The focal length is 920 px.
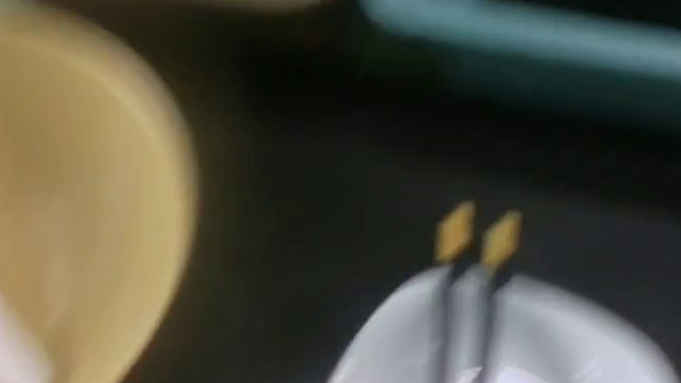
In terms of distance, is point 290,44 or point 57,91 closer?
point 57,91

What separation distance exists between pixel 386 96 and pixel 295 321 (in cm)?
12.5

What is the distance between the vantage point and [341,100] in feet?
1.519

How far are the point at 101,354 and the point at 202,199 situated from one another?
11.5cm

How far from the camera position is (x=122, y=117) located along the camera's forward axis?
378mm

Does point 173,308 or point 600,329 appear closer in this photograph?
point 600,329

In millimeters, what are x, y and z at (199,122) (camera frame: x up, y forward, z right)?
(34, 467, -69)

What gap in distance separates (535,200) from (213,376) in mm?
163

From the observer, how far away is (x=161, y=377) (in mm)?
398

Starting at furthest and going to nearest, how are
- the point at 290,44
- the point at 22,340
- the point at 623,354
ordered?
the point at 290,44, the point at 22,340, the point at 623,354

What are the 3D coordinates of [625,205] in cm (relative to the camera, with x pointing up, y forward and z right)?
(-0.6, 41.4, 13.0)

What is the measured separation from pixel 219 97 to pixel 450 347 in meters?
0.185

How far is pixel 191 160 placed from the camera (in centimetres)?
45.6

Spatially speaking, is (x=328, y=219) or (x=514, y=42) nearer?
(x=514, y=42)

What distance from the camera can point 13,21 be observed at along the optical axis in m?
0.404

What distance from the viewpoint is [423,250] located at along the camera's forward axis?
0.414 metres

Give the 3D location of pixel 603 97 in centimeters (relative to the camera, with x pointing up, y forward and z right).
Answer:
(4.3, 41.6, 12.0)

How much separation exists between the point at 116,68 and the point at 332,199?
4.36 inches

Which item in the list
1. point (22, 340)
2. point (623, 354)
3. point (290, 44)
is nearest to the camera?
point (623, 354)

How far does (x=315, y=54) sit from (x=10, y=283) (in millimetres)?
176

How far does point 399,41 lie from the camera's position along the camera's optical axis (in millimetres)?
461

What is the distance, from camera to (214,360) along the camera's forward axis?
0.399 metres

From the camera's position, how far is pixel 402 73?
0.462 meters
